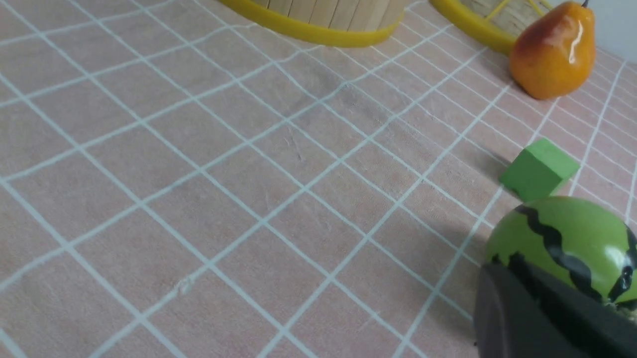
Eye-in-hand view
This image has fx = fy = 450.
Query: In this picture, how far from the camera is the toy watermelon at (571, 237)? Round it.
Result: That's 21 centimeters.
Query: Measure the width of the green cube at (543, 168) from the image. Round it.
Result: 4 centimeters, roughly.
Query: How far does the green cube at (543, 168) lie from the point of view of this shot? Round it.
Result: The green cube at (543, 168) sits about 32 centimeters away.
